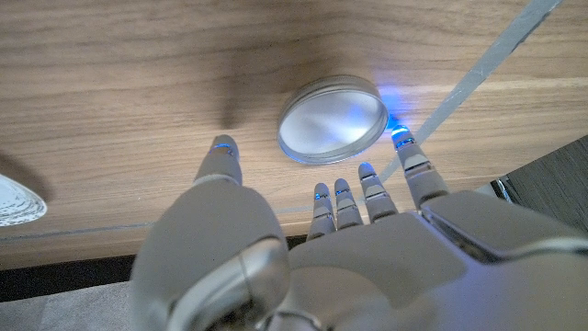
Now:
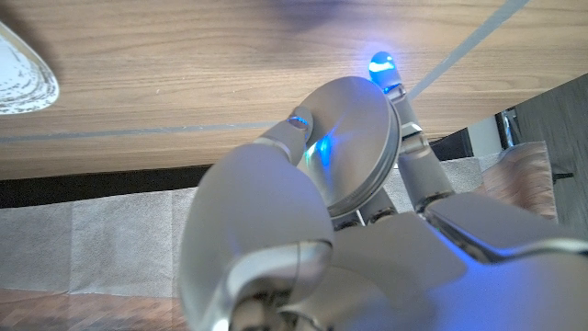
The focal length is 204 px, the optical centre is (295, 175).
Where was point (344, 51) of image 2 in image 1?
[297, 165]
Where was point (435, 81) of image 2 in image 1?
[391, 178]
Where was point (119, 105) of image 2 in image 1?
[105, 209]
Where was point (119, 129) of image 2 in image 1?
[106, 226]
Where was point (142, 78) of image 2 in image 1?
[124, 191]
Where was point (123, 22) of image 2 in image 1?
[105, 161]
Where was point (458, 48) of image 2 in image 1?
[398, 157]
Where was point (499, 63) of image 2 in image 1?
[443, 163]
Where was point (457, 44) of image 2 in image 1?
[395, 155]
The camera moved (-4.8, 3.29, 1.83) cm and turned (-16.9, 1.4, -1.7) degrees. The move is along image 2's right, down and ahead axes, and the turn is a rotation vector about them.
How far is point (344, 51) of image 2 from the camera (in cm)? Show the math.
Match in image 1: (297, 165)
Lens distortion: small, but non-square pixels can throw off triangulation
Depth ~ 19.2 cm
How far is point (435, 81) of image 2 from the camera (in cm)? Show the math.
Match in image 1: (391, 178)
Lens distortion: small, but non-square pixels can throw off triangulation
Depth ~ 25.5 cm
